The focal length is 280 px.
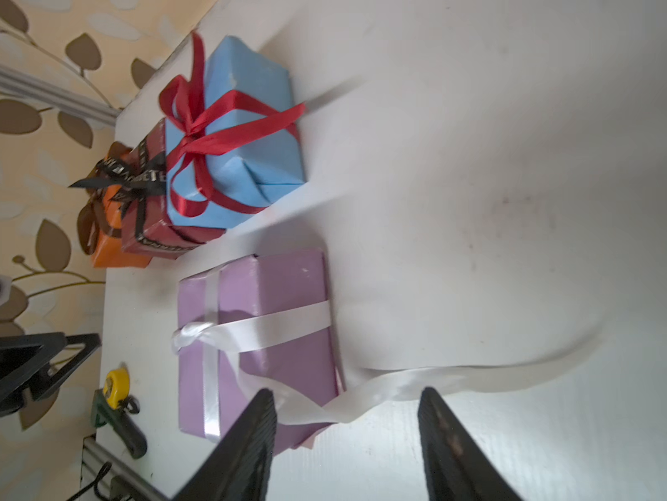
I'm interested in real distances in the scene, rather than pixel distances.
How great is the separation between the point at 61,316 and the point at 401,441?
84.1cm

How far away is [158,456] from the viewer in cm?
44.5

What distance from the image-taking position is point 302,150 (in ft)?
0.983

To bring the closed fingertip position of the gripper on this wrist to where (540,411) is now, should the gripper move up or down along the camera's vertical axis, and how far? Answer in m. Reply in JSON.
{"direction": "down", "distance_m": 0.041}

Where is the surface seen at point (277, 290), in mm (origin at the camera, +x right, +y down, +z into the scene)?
(-43, 29, 219)

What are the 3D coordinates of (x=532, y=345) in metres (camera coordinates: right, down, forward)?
(0.122, 0.054, 0.169)

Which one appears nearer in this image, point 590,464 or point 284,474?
point 590,464

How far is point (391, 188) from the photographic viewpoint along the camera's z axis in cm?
23.3

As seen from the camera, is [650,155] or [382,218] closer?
[650,155]

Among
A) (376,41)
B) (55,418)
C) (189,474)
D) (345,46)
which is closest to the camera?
(376,41)

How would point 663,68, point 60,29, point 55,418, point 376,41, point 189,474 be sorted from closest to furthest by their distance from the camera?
1. point 663,68
2. point 376,41
3. point 189,474
4. point 60,29
5. point 55,418

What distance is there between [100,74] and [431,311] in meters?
0.776

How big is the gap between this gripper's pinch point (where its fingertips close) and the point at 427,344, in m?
0.130

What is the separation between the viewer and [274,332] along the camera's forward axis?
0.210 metres

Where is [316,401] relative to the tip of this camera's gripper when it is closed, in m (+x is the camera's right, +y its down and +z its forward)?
(-0.017, 0.063, 0.131)

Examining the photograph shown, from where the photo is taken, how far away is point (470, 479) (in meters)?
0.061

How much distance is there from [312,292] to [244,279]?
0.196 ft

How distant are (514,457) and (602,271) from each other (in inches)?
4.59

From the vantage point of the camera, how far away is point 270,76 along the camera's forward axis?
0.298 metres

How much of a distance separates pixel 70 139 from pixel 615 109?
103.0 centimetres

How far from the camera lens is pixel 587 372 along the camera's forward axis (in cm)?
15.4

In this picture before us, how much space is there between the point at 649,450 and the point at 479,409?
0.257 ft

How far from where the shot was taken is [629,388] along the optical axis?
0.143 m

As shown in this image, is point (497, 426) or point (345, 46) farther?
point (345, 46)

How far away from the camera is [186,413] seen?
0.816 ft

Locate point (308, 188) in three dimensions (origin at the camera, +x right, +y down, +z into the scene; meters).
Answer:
(-0.025, -0.060, 0.289)

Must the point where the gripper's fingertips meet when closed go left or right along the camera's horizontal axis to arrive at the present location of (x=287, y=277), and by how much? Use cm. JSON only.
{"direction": "left", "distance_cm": 4.0}
